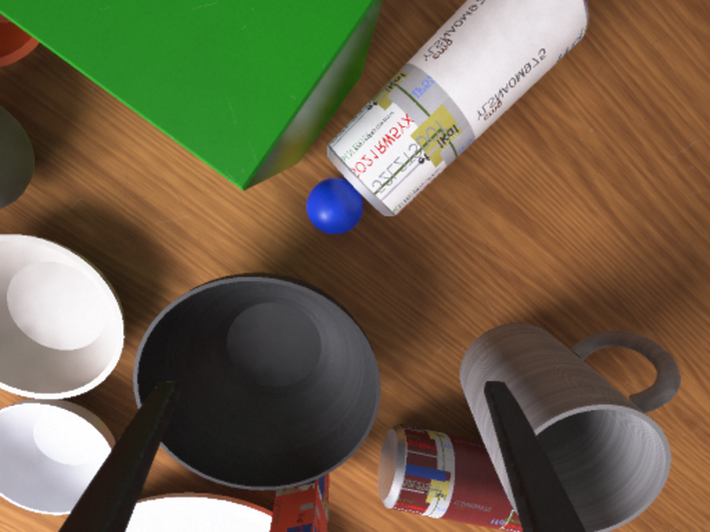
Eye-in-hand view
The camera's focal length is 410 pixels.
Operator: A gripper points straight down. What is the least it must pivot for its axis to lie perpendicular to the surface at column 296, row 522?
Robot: about 90 deg
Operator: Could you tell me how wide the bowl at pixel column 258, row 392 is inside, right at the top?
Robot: about 0.13 metres
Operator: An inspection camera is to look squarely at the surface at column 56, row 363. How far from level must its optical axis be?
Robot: about 49 deg
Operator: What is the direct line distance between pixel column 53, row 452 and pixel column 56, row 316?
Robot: about 0.11 metres
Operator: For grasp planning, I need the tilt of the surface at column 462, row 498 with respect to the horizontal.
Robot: about 15 deg
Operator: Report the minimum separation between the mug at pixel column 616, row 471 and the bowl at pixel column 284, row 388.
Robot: about 0.06 metres
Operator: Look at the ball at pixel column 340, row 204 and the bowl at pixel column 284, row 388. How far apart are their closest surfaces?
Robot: about 0.03 metres
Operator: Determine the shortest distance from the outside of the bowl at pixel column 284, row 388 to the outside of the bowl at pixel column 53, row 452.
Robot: about 0.06 metres
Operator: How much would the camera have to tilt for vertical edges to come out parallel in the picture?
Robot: about 73 deg
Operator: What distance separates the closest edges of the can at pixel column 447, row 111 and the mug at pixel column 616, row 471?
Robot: about 0.11 metres
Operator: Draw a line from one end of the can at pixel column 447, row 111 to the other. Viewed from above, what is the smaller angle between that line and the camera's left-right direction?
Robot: about 44 deg
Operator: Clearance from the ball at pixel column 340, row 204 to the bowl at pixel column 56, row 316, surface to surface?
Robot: about 0.12 metres
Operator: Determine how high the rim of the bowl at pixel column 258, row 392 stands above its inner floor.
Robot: about 0.05 metres
